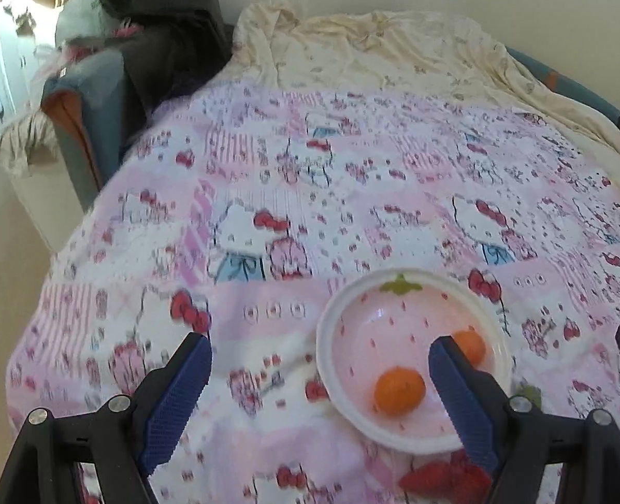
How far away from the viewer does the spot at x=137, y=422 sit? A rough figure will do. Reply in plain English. It's roughly 6 cm from the lens.
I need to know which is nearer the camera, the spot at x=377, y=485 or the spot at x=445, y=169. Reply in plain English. The spot at x=377, y=485, by the look of it.
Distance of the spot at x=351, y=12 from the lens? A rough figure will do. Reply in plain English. The depth is 118 cm.
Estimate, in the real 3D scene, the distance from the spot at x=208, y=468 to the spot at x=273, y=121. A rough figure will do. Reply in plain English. Roughly 57 cm in a straight line.
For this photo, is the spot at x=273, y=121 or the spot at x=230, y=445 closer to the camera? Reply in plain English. That's the spot at x=230, y=445.
